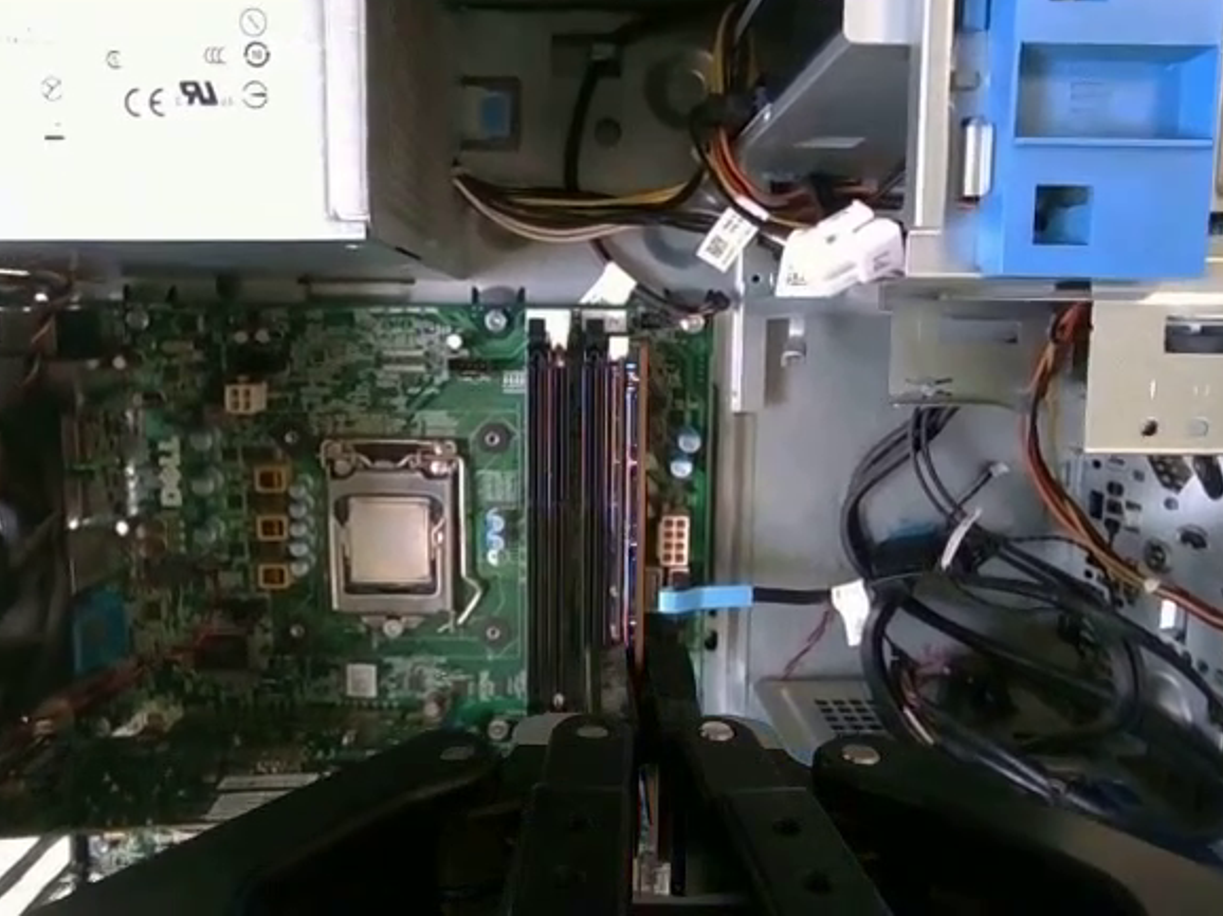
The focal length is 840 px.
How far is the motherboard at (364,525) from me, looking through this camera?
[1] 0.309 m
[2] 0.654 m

1

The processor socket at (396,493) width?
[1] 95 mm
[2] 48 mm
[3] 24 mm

2

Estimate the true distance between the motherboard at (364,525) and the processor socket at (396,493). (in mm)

17 mm

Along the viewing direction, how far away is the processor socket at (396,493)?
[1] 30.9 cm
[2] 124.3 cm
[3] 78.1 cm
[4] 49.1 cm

1

